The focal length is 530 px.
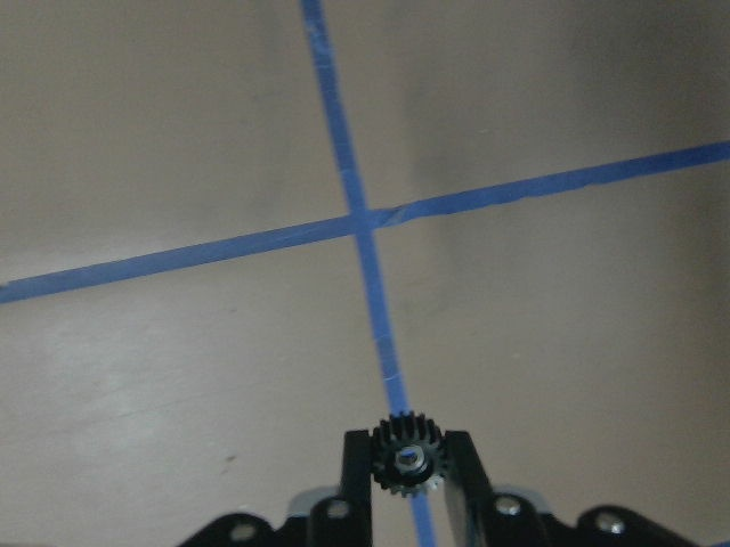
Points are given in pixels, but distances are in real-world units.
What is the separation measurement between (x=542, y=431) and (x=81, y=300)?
0.836 feet

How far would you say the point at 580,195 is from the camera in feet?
0.918

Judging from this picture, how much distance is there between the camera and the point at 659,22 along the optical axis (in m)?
0.269

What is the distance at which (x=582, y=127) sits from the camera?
274 millimetres

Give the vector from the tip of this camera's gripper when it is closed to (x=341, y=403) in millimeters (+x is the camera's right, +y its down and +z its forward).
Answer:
(-26, 12, 125)

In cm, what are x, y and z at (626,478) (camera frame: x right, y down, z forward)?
(15.2, 12.0, 31.1)

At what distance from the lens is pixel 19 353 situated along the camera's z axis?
0.263m

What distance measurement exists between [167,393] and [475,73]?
22.6 centimetres

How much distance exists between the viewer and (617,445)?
0.306m

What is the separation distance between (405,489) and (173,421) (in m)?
0.176

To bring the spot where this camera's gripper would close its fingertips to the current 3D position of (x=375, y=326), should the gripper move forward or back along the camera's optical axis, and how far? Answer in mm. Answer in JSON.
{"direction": "forward", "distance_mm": 120}

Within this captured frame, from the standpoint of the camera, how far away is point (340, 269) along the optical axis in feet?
0.895

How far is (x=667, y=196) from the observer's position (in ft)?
0.935

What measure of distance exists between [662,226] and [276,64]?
0.219 meters

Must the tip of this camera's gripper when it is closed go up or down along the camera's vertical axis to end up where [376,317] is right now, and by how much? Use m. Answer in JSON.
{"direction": "up", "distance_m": 0.035}

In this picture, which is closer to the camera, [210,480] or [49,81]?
[49,81]

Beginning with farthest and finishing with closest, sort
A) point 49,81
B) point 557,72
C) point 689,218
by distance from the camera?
point 689,218 → point 557,72 → point 49,81

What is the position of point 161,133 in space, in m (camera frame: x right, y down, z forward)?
(-0.098, -0.067, 0.253)

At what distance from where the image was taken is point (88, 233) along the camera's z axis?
0.257 metres

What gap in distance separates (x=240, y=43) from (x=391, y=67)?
0.239ft

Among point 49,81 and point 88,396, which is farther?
point 88,396

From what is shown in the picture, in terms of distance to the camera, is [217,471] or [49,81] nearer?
[49,81]

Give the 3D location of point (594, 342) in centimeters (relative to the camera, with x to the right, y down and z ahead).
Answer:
(12.6, 3.8, 29.4)

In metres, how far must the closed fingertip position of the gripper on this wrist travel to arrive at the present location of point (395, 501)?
0.154

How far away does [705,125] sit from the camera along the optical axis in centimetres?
28.1

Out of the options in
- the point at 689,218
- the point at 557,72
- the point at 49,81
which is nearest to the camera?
the point at 49,81

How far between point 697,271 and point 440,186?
0.154 meters
